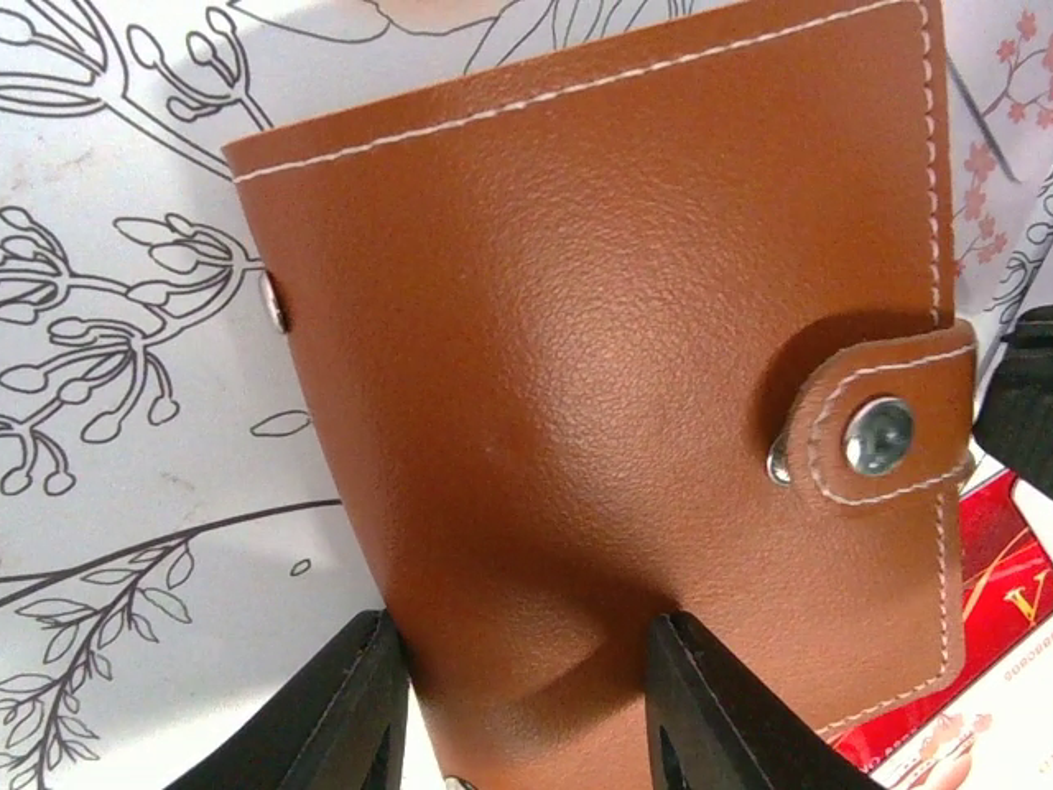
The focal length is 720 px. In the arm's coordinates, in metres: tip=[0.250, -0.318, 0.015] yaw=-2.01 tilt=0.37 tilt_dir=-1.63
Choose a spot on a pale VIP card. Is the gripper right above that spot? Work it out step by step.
Pale VIP card: pixel (1042, 53)
Spot straight below the gripper: (528, 650)
Gap right in the image ≈ 0.086 m
Gap up in the image ≈ 0.077 m
Image right, in the arm's axes = (cos(yaw), sin(yaw)) = (cos(-2.01), sin(-2.01)) = (-0.425, -0.905)
Image up, in the arm's axes = (-sin(yaw), cos(yaw)) = (0.905, -0.425)
Move = gap right × image right + gap up × image up = 0.086 × (-0.425, -0.905) + 0.077 × (0.905, -0.425) = (0.033, -0.111) m
Goal = tip + move = (0.250, -0.318) + (0.033, -0.111) = (0.283, -0.429) m
Length of the move = √(0.033² + (-0.111)²) = 0.116 m
Lined up (within 0.02 m)? 0.116 ≥ 0.02, so no
